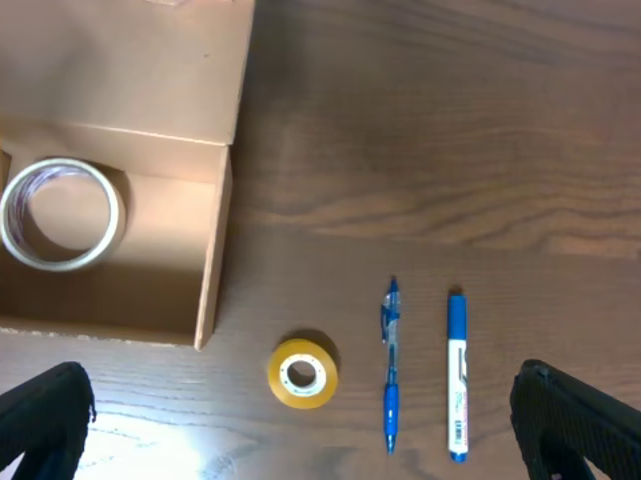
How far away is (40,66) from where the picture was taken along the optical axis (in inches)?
10.86

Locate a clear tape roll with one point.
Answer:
(62,212)

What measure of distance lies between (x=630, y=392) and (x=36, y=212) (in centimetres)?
55.4

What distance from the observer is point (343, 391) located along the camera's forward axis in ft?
1.221

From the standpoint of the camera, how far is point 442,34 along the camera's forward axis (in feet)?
1.413

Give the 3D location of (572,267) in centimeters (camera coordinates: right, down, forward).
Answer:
(23.9, 2.6, 42.2)

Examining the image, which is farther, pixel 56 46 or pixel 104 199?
pixel 104 199

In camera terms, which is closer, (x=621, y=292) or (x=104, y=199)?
(x=104, y=199)

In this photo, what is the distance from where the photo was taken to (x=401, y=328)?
38.7cm

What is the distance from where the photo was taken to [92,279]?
0.346 metres

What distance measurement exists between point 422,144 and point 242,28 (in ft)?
0.633

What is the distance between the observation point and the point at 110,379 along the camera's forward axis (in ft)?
1.122

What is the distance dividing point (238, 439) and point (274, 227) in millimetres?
179

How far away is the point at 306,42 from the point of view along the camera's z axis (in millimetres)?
406

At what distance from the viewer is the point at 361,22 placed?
0.418 meters

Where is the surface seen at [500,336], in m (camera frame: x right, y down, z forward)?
(0.163, 0.088, 0.401)

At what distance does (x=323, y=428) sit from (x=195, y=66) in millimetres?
304

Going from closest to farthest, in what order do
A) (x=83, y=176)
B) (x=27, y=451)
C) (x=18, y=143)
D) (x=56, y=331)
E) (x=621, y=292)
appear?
(x=27, y=451)
(x=56, y=331)
(x=18, y=143)
(x=83, y=176)
(x=621, y=292)
